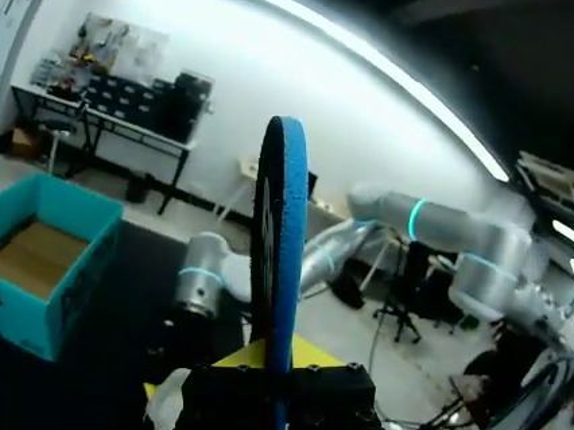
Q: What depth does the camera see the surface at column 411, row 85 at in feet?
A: 9.3 ft
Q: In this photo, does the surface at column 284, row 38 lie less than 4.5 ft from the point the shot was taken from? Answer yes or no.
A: no
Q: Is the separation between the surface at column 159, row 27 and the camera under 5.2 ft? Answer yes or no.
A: no
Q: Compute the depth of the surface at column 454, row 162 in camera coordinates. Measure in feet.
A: 11.9 ft
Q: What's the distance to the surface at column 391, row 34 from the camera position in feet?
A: 8.4 ft
